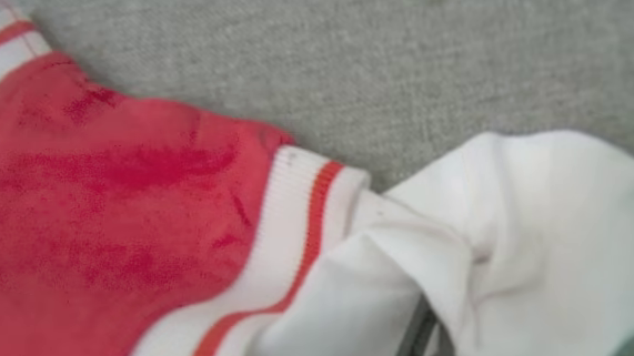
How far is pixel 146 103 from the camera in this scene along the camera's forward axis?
128 millimetres

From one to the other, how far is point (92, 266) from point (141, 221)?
1.4cm

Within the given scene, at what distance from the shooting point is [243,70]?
12.0 centimetres

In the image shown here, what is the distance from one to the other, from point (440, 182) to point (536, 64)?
0.027m

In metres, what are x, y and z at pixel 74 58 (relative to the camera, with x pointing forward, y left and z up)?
(0.139, 0.051, 0.025)

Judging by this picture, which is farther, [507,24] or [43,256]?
[43,256]

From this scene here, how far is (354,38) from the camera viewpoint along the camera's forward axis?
4.33 inches

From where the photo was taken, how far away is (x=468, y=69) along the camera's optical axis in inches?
3.92

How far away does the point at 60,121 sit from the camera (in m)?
0.134

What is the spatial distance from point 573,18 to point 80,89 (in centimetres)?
10.4

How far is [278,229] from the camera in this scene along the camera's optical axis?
4.29 inches

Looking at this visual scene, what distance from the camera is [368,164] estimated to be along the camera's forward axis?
0.106m

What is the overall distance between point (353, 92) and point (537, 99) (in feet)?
0.115

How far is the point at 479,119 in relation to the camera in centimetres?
9.8

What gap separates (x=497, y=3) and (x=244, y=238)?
6.6 centimetres

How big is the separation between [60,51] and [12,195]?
3.4 cm

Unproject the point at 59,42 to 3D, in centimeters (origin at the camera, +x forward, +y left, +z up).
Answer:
(14.1, 5.5, 2.9)

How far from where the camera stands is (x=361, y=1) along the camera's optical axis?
4.34 inches

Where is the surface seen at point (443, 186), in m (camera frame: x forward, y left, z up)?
(0.095, -0.022, -0.001)

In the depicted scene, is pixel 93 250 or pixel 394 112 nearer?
pixel 394 112

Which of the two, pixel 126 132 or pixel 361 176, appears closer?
pixel 361 176
